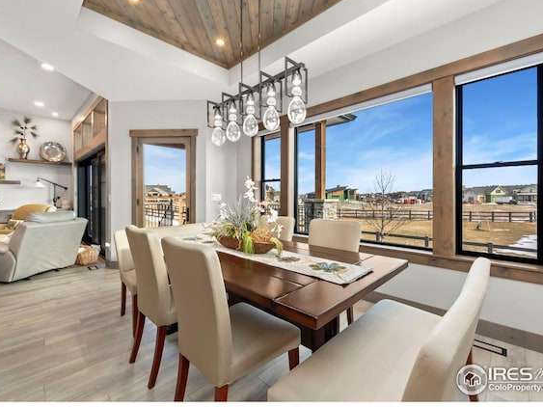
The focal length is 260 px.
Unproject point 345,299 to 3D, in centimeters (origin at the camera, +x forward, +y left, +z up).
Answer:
(111, -32, -42)

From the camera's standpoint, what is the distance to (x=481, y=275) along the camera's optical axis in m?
0.96

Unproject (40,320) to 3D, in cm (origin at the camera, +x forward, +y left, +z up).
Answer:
(234, 217, -111)

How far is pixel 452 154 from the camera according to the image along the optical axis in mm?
2310

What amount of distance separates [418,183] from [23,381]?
3.64 meters

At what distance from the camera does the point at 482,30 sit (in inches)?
84.4

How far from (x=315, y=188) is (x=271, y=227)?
1229mm

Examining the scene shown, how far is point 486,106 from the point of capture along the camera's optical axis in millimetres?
2312

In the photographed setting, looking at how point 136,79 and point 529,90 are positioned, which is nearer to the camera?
point 529,90

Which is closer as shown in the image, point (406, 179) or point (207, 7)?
point (207, 7)

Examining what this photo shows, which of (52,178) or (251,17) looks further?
(52,178)

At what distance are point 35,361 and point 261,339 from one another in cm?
176

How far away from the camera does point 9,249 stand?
319cm

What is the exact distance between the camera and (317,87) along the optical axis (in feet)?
10.8

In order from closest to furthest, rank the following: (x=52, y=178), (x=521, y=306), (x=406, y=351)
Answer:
(x=406, y=351) → (x=521, y=306) → (x=52, y=178)

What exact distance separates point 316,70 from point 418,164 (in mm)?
1603

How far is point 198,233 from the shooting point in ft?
8.98

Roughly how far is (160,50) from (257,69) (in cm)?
112

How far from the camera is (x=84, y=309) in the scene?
259 cm

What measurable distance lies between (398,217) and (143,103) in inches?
162

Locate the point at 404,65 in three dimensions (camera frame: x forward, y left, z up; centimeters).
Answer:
(257, -131, 136)

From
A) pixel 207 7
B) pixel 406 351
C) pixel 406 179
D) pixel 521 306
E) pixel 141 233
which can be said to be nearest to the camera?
pixel 406 351

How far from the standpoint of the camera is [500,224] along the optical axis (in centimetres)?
225
